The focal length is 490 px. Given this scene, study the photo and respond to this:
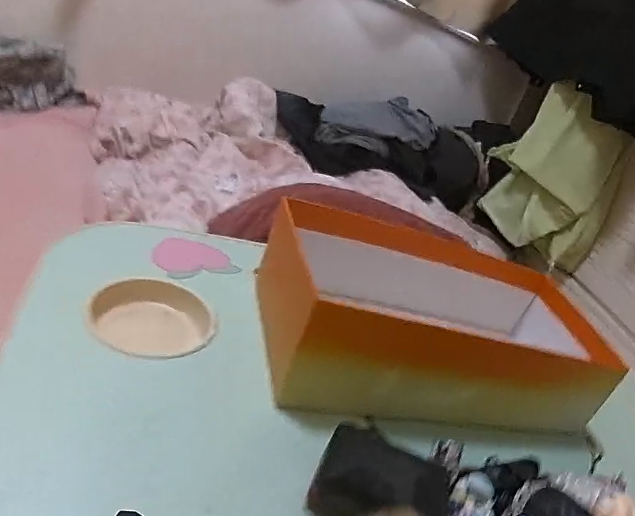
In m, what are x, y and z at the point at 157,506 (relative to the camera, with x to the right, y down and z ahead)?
(-0.066, 0.096, 0.170)

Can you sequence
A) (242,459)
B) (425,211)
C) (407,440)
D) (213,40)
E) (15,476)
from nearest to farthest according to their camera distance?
(15,476), (242,459), (407,440), (425,211), (213,40)

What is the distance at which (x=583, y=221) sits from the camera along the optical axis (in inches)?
43.96

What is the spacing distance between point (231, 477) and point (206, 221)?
19.34 inches

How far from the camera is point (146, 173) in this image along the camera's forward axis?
0.888 metres

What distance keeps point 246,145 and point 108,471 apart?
88.7cm

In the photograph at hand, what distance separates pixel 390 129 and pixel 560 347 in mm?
937

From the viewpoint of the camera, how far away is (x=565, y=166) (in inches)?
43.83

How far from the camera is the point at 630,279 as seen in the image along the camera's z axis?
1.016 meters

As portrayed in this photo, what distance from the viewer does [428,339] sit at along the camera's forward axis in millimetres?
241

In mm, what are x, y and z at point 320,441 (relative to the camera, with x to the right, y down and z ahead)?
(1, 91, 233)

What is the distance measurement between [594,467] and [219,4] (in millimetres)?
1370

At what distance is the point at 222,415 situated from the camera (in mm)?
227

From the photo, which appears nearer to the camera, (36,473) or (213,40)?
(36,473)

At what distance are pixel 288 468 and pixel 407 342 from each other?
0.085m

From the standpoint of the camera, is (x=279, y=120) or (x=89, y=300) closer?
(x=89, y=300)

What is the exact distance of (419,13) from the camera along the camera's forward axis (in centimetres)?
135.7

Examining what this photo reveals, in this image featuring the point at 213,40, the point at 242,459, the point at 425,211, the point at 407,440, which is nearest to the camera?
the point at 242,459

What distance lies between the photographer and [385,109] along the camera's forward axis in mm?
1293

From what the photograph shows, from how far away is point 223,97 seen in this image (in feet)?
3.566

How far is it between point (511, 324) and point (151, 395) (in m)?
0.315

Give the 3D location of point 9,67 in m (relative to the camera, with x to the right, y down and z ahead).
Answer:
(-0.783, -0.551, 1.030)
